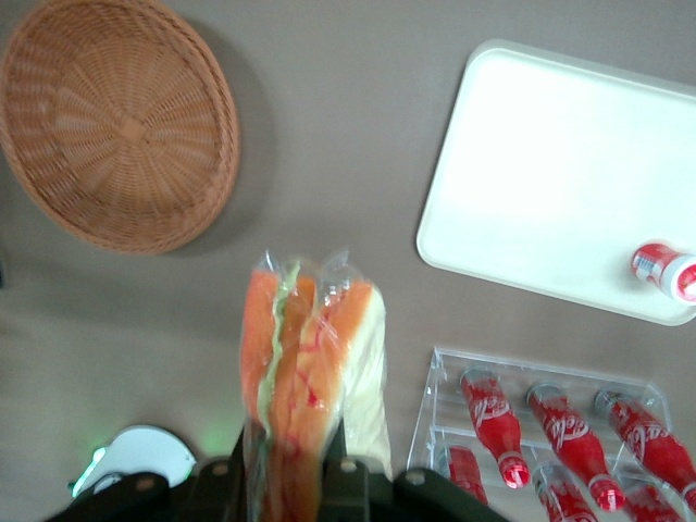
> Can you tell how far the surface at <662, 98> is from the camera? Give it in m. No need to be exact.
0.48 m.
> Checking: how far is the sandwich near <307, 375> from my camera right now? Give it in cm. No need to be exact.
15 cm.
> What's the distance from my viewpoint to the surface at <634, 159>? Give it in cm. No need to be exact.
50 cm.
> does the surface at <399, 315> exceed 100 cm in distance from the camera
No.
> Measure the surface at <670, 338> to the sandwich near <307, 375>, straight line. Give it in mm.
606 mm.
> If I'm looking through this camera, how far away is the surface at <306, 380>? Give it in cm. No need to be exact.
15 cm.
